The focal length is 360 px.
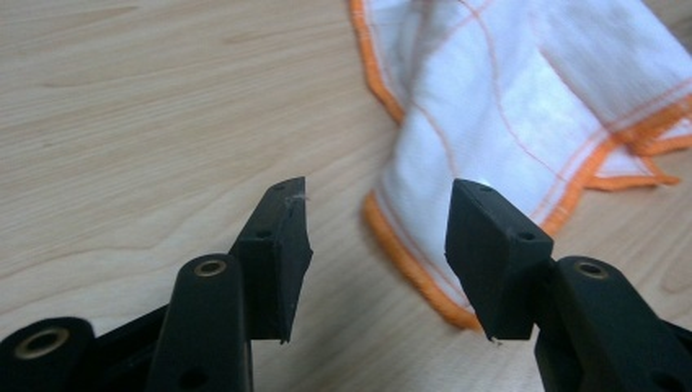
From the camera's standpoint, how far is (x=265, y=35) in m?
0.211

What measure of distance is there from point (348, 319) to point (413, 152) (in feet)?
0.238

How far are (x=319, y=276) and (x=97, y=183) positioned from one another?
0.102m

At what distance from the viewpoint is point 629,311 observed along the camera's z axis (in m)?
0.057

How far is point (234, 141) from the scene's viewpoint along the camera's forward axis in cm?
16.6

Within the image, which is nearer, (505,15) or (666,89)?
(666,89)

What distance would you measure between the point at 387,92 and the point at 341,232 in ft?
0.287

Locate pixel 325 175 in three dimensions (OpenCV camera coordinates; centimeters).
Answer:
(-0.9, -0.9, 16.0)

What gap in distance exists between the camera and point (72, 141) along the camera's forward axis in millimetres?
158

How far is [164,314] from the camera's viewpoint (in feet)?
0.210

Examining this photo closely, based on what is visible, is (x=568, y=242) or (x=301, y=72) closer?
(x=568, y=242)

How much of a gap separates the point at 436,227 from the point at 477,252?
5.4 centimetres

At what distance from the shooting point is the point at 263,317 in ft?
0.253

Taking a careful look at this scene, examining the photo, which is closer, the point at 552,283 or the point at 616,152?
the point at 552,283

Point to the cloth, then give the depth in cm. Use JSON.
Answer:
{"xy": [523, 123], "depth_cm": 18.3}

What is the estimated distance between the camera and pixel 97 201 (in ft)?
0.471

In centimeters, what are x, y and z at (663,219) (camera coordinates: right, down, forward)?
(14.8, 1.1, 16.4)

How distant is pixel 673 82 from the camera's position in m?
0.169
